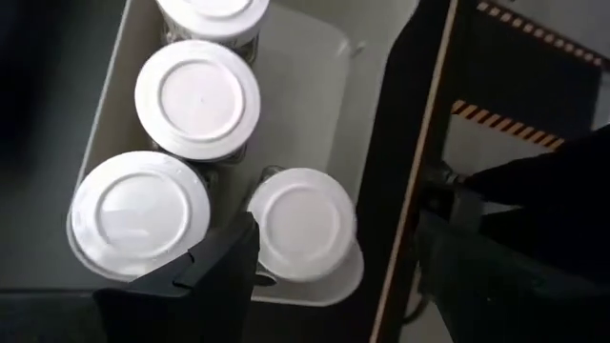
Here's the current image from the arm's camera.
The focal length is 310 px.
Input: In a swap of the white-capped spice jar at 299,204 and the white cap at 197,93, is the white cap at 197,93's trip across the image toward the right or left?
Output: Right.
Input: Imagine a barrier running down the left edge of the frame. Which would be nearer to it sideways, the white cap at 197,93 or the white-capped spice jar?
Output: The white cap.
